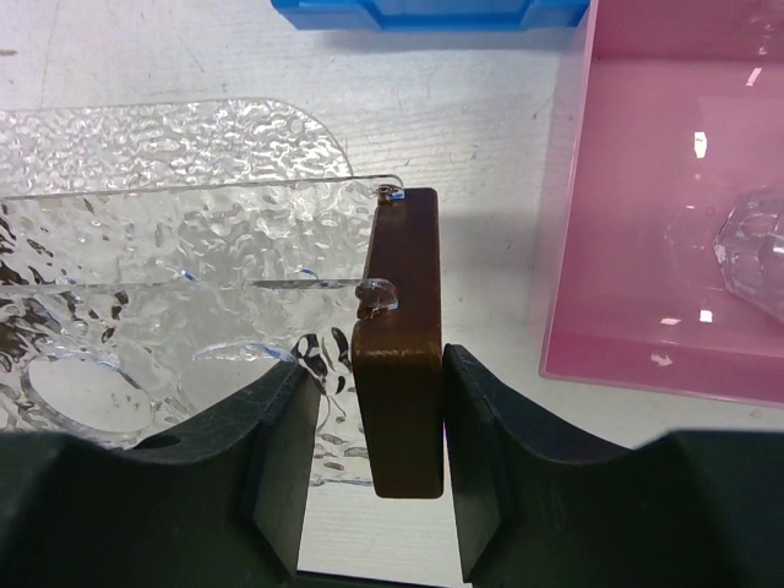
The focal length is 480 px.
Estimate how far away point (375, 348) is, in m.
0.104
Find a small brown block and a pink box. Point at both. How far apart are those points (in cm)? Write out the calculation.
Small brown block: at (396, 346), depth ≈ 10.4 cm
Pink box: at (668, 121), depth ≈ 23.6 cm
Difference across the image ≈ 16.7 cm
Depth difference = 23.6 − 10.4 = 13.2 cm
Straight-line distance = √(difference across the image² + depth difference²) = √(16.7² + 13.2²) = 21.3 cm
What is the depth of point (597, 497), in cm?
4.3
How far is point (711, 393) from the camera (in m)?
0.198
